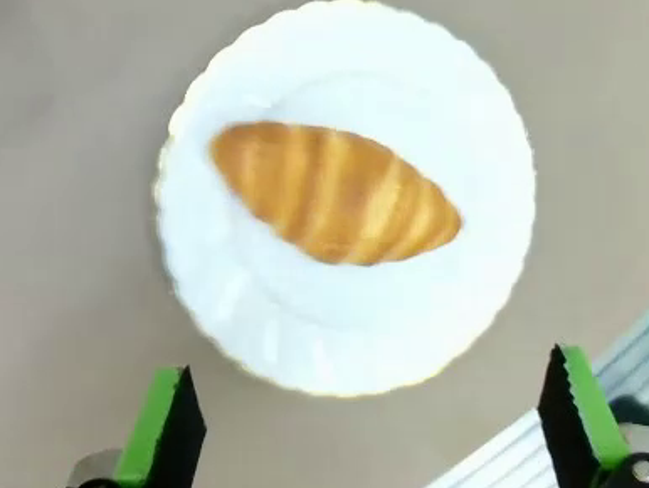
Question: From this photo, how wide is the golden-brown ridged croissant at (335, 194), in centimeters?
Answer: Approximately 6.6 cm.

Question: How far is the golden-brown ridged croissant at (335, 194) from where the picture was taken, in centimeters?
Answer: Roughly 30.6 cm.

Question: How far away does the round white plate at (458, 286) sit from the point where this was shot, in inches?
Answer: Depth: 14.2 in.

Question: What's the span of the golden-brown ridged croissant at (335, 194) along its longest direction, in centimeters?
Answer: Best guess, 12.8 cm.

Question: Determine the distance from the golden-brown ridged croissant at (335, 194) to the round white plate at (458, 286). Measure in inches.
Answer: roughly 4.3 in

